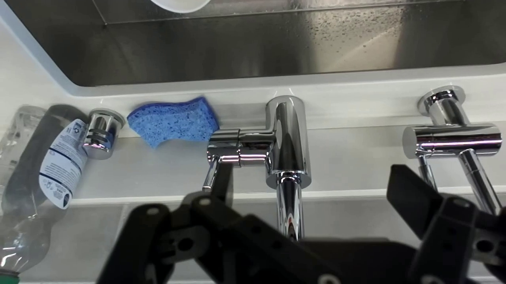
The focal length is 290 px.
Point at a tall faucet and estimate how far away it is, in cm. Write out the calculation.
Location: (271, 146)
Edges: (208, 158), (309, 170)
Size in pixels = √((309 - 208)² + (170 - 158)²) = 102 px
True size ≈ 12.0 cm
Distance = focal length × true size / size in pixels = 290 × 12.0 / 102 = 34.1 cm
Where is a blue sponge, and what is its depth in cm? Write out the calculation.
Location: (162, 121)
Edges: (132, 128), (216, 117)
Size in pixels = √((216 - 132)² + (128 - 117)²) = 85 px
True size ≈ 11.2 cm
Distance = focal length × true size / size in pixels = 290 × 11.2 / 85 = 38.2 cm
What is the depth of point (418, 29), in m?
0.420
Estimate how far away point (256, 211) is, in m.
0.382
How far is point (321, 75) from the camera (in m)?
0.371
